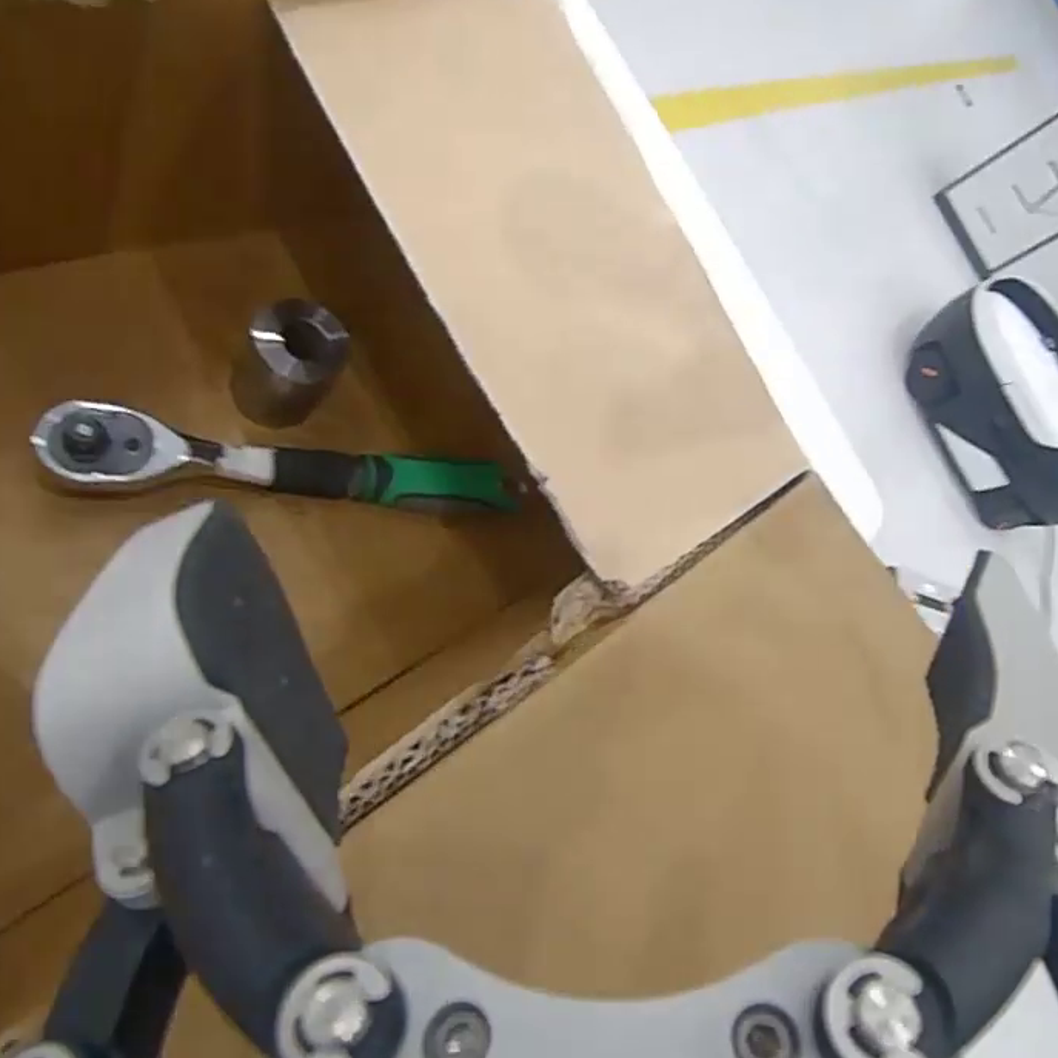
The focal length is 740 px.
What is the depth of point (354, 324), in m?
0.35
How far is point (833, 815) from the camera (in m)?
0.23
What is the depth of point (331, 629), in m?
0.31
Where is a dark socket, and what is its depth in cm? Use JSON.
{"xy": [291, 364], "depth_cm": 29.4}
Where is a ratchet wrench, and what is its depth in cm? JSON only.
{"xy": [227, 462], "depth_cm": 29.6}
